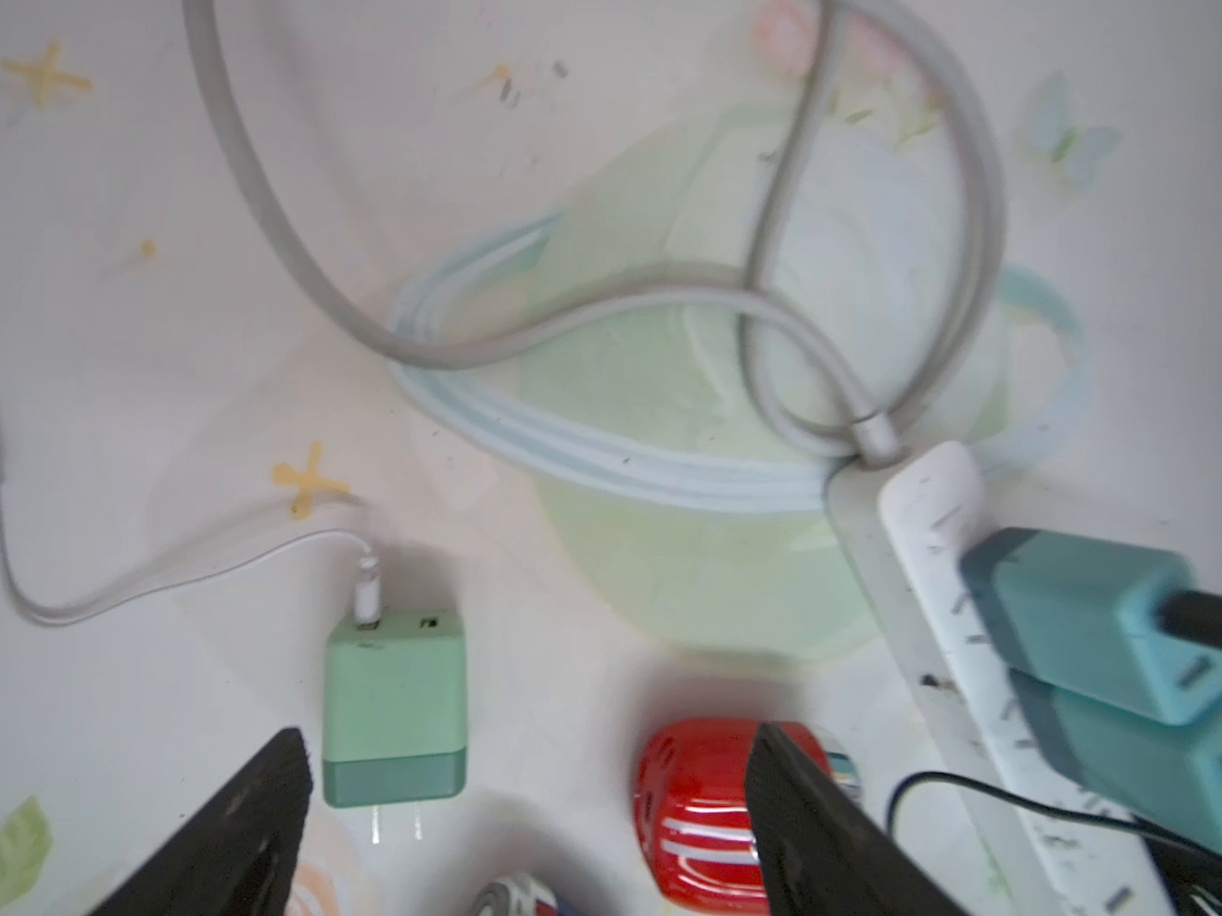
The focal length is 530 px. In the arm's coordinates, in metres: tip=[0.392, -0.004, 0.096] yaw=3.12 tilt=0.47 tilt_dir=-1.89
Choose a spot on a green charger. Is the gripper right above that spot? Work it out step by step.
Green charger: pixel (394, 663)
Where the gripper would land: (496, 609)
Gap right in the picture ≈ -0.031 m
Gap up in the picture ≈ -0.006 m
Picture right, in the arm's axes = (cos(yaw), sin(yaw)) = (cos(3.12), sin(3.12)) = (-1.000, 0.022)
Picture up, in the arm's axes = (-sin(yaw), cos(yaw)) = (-0.022, -1.000)
Move = gap right × picture right + gap up × picture up = -0.031 × (-1.000, 0.022) + (-0.006) × (-0.022, -1.000) = (0.031, 0.005) m
Target = tip + move = (0.392, -0.004) + (0.031, 0.005) = (0.423, 0.001) m
Length of the move = √(0.031² + 0.005²) = 0.031 m
Lined up (within 0.02 m)? 0.031 ≥ 0.02, so no
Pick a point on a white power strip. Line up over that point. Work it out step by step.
White power strip: pixel (910, 515)
Where the gripper would land: (496, 609)
Gap right in the picture ≈ 0.138 m
Gap up in the picture ≈ 0.031 m
Picture right, in the arm's axes = (cos(yaw), sin(yaw)) = (cos(3.12), sin(3.12)) = (-1.000, 0.022)
Picture up, in the arm's axes = (-sin(yaw), cos(yaw)) = (-0.022, -1.000)
Move = gap right × picture right + gap up × picture up = 0.138 × (-1.000, 0.022) + 0.031 × (-0.022, -1.000) = (-0.139, -0.028) m
Target = tip + move = (0.392, -0.004) + (-0.139, -0.028) = (0.253, -0.032) m
Length of the move = √((-0.139)² + (-0.028)²) = 0.142 m
Already lined up (within 0.02 m)? 0.142 ≥ 0.02, so no
